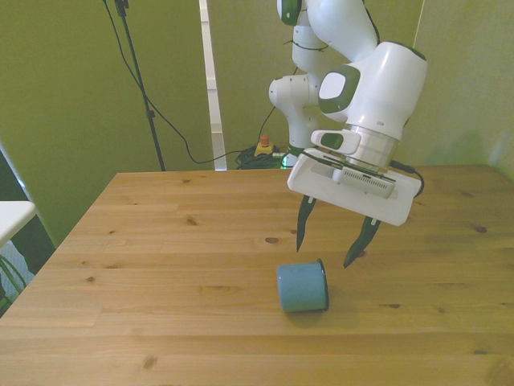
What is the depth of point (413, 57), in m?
0.436
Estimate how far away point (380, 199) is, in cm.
49.8
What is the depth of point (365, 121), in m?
0.460
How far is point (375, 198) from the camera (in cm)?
49.9
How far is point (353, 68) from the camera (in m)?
0.499
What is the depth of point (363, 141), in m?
0.461
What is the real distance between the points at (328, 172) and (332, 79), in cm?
15.9
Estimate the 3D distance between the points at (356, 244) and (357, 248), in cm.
0.8
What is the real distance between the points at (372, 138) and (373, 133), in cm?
0.7
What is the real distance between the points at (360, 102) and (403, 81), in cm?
6.2
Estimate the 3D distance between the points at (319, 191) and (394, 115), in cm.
15.6
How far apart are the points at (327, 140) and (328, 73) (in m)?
0.140
